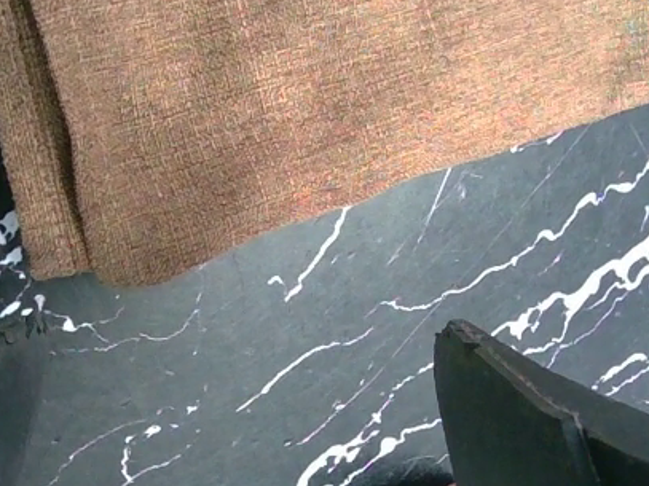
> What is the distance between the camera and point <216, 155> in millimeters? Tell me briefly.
Roughly 166 millimeters.
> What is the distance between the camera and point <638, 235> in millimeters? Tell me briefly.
Roughly 293 millimeters.
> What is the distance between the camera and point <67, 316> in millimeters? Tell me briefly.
Roughly 179 millimeters.
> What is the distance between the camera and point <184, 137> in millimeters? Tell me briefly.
Roughly 162 millimeters.
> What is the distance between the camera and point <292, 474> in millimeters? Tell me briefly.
Roughly 238 millimeters.
